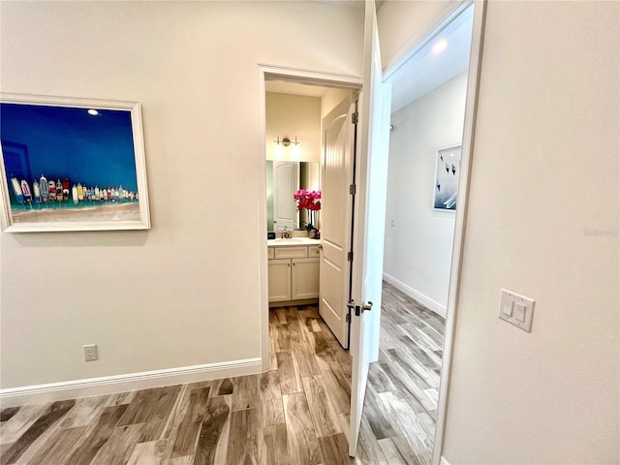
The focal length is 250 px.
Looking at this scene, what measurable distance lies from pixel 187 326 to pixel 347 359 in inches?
54.2

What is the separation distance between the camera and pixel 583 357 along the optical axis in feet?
2.36

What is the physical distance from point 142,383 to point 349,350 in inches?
67.1

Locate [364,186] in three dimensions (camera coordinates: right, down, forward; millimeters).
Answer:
(259, -218, 1179)

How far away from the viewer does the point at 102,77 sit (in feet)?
5.09

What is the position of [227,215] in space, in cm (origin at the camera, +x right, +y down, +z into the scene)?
(-62, -13, 185)

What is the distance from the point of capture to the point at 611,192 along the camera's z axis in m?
0.65

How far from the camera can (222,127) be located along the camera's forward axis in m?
1.76

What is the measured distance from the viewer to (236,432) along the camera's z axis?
5.02 ft

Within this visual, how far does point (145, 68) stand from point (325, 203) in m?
1.80

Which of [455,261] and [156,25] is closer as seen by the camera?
[455,261]

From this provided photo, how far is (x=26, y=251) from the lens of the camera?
5.21 ft

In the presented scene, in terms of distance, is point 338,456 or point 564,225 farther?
point 338,456

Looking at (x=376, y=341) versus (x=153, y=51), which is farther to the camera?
(x=376, y=341)

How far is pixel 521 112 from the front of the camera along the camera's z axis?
88 cm

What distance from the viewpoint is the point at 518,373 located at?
90 centimetres

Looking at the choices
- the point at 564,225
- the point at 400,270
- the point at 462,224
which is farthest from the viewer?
the point at 400,270

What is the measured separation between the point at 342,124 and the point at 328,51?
55cm

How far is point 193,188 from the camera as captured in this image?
1770 mm

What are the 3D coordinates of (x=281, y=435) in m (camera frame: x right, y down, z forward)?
(-0.17, 1.23, 1.51)

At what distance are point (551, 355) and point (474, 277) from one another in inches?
13.9

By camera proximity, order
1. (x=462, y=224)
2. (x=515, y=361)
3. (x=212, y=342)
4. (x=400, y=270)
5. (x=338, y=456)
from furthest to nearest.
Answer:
(x=400, y=270) → (x=212, y=342) → (x=338, y=456) → (x=462, y=224) → (x=515, y=361)

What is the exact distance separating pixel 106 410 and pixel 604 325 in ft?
8.47
